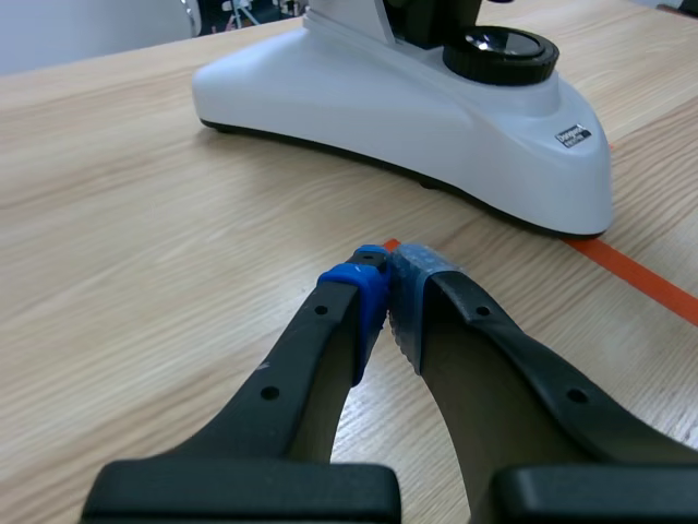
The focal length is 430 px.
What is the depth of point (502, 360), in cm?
7.8
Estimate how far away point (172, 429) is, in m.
0.171
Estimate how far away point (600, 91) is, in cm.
41.1
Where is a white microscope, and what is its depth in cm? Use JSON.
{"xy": [464, 104], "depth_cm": 23.8}
